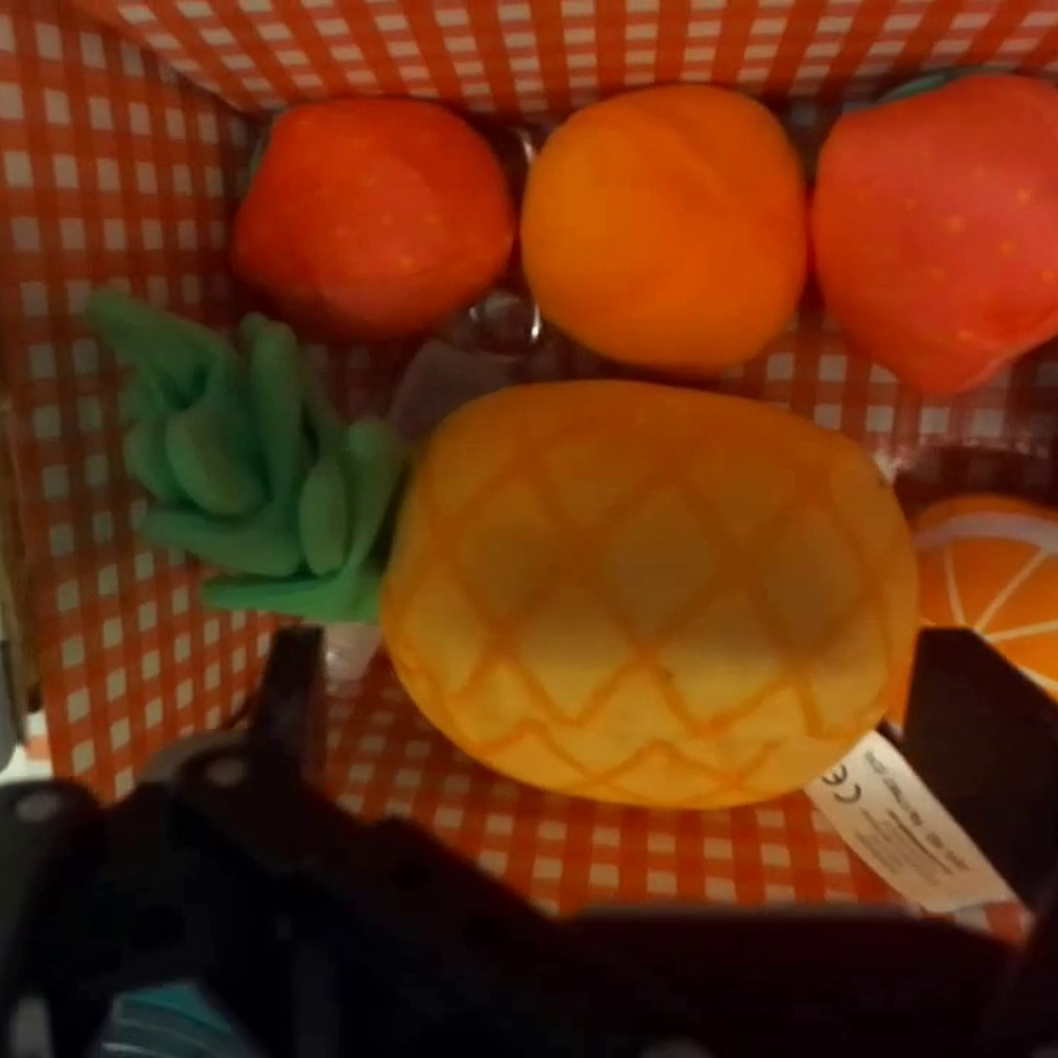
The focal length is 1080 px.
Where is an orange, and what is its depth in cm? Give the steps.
Pixel: (666, 227)
Edges: (520, 235), (806, 224)
Apparent span = √((806 - 520)² + (235 - 224)²) = 286 px
Real span ≈ 5.3 cm
Distance = focal length × real span / apparent span = 1080 × 5.3 / 286 = 20.0 cm
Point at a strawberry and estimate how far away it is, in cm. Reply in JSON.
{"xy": [966, 227], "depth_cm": 18.3}
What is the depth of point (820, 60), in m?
0.197
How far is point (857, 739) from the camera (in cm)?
18.8
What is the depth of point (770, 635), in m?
0.173
